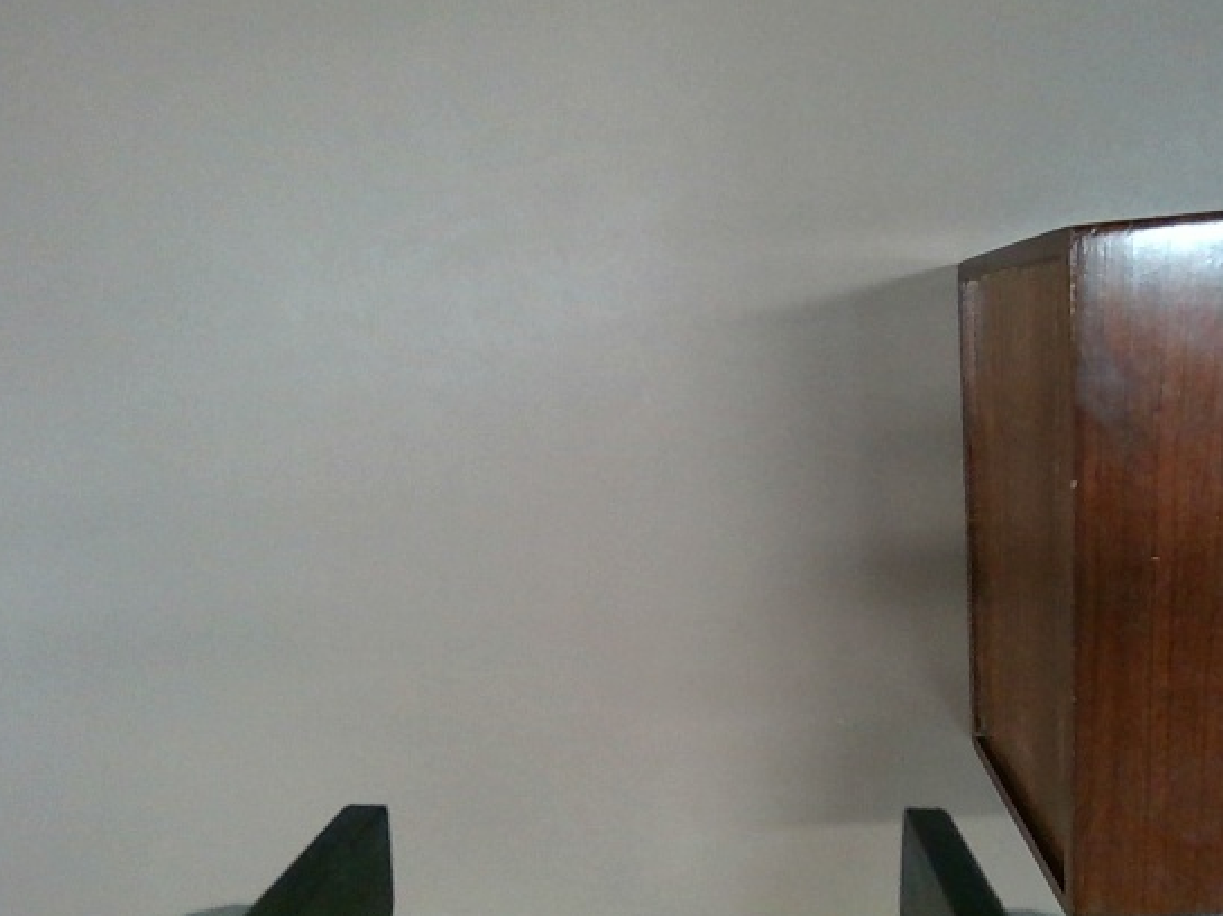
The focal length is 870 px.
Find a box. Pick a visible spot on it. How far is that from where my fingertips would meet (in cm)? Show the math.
Where the fingertips would meet: at (645, 855), depth ≈ 16.4 cm
Box: at (1199, 564), depth ≈ 39.8 cm
Forward = object depth − fingertip depth = 39.8 − 16.4 = 23.4 cm
Right of the fingertips ≈ 24.0 cm
Down from the fingertips ≈ -4.4 cm
Straight-line distance = √(forward² + right² + down²) = √(23.4² + 24.0² + (-4.4)²) = 33.8 cm
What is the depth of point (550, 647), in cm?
65.4
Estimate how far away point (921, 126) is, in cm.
56.3
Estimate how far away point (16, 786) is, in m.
0.705
